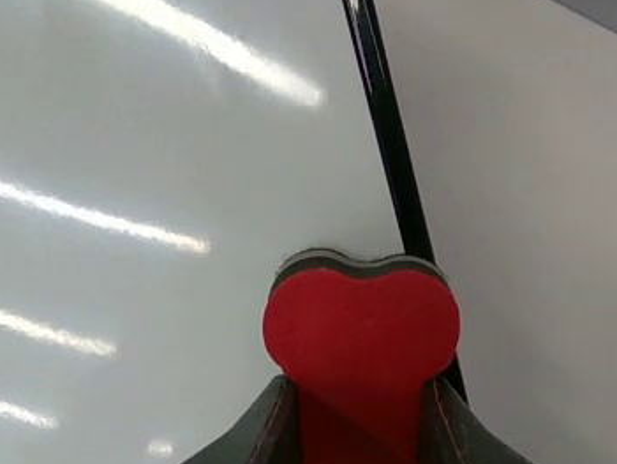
The spot at x=602, y=22 appears at a camera distance of 32 centimetres.
From where the picture was taken, the spot at x=498, y=13 is about 32 centimetres away.
In this image, the depth of the spot at x=27, y=348 is roughly 16 centimetres.
